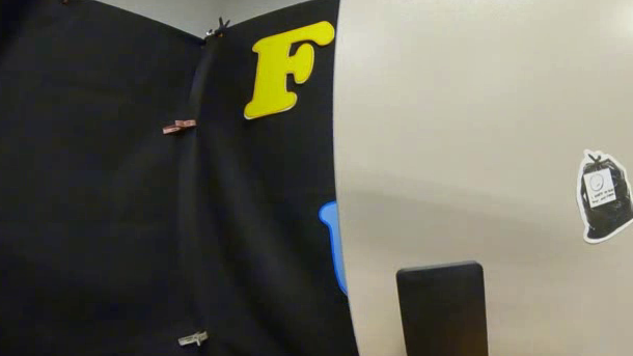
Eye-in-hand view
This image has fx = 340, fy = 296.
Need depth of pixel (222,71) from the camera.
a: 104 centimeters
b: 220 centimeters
a
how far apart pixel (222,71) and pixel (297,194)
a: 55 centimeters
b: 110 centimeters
a
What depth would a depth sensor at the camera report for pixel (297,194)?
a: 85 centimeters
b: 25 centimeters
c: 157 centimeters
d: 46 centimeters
a
